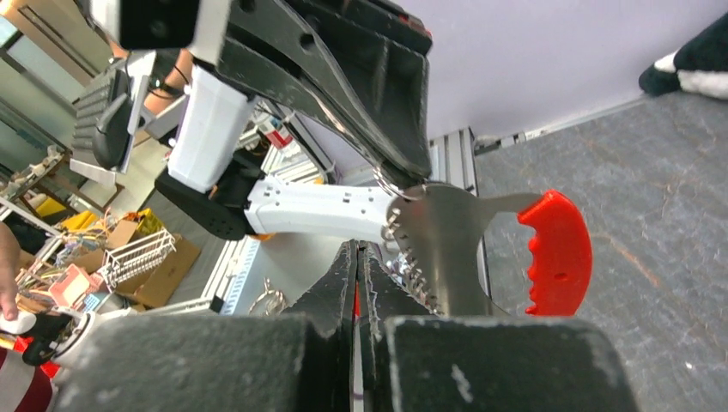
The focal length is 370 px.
[request] Say the depth of the toothed metal plate seen at column 443, row 249. In cm, please. No need to be exact. Leave out the unit.
[reply] 17
[request] Say the depth of the curved red fob seen at column 558, row 254. In cm, please. No need to be exact. Leave out the unit.
[reply] 16
[request] Say the depth of point column 408, row 73. In cm, please. No need to be exact. Leave out the unit.
[reply] 19
[request] Say the depth of point column 635, row 274. In cm, please. No need to be exact. Leave out the unit.
[reply] 39
[request] Say the depth of point column 544, row 212. In cm, please. No need to be exact. Leave out the unit.
[reply] 15
